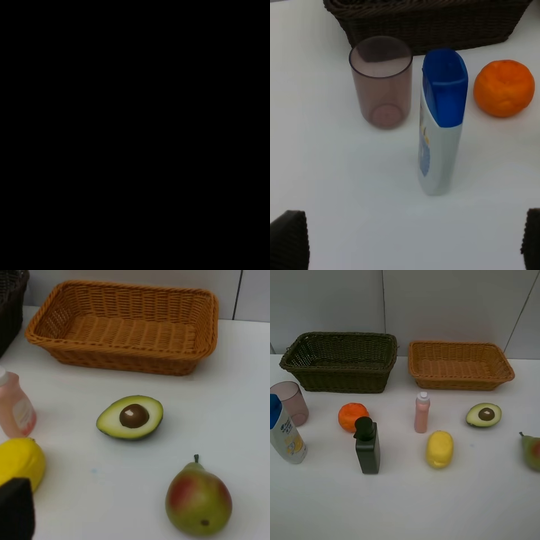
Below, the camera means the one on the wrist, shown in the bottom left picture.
Prompt: is the halved avocado at pixel [130, 417] thinner than 50 mm across
Answer yes or no.
Response: no

Prompt: Camera-wise, the pear at pixel [198, 500] or the halved avocado at pixel [130, 417], which is closer?
Response: pear

